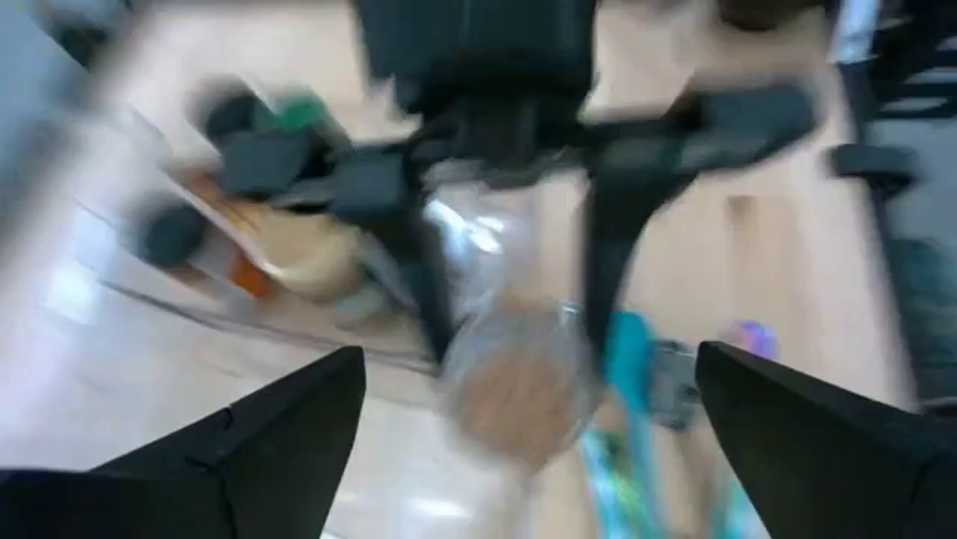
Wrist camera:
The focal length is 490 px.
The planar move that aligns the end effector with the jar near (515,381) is 0.0 inches to the left and 0.7 inches down.
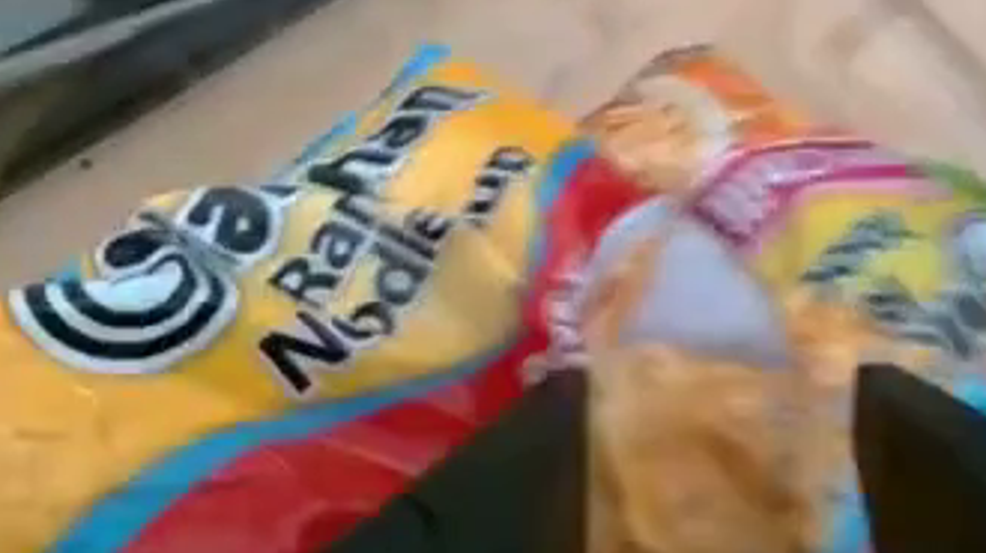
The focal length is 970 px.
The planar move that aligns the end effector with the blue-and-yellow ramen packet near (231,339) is 2.3 inches to the left and 0.1 inches up.
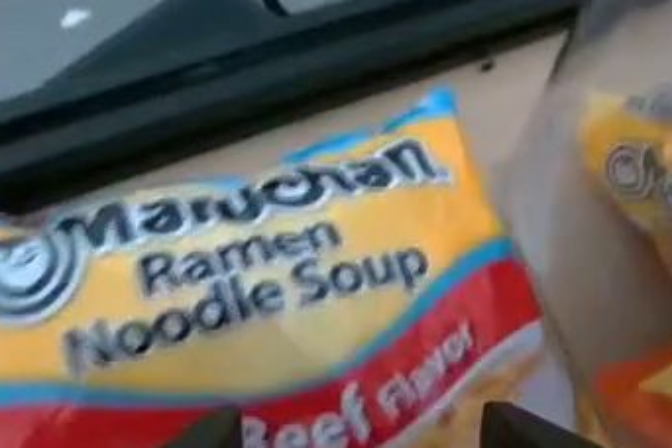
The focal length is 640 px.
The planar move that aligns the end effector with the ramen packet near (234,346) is 0.9 inches to the left and 0.4 inches up.
